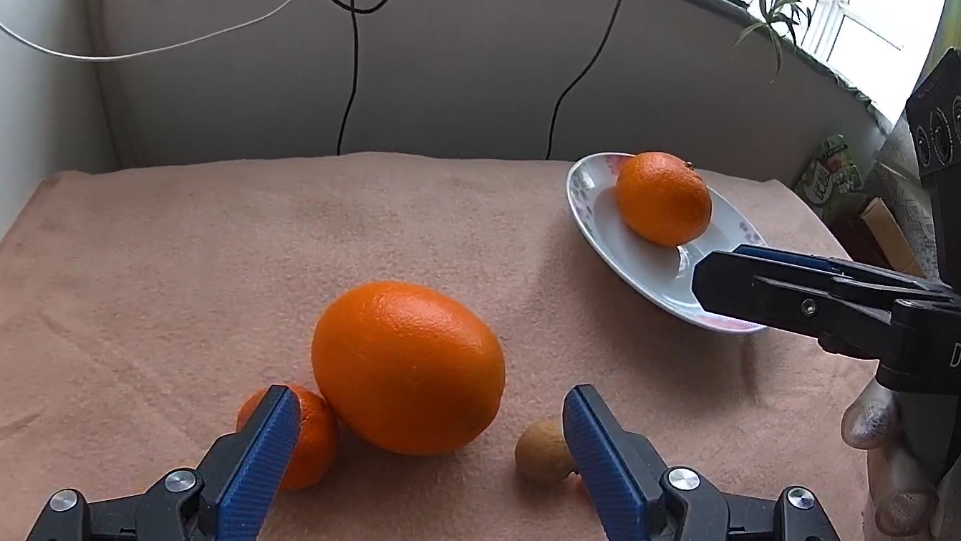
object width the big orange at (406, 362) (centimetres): 7.2
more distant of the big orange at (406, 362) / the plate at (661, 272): plate
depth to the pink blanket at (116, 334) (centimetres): 18.3
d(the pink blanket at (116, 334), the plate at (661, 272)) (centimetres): 33.5
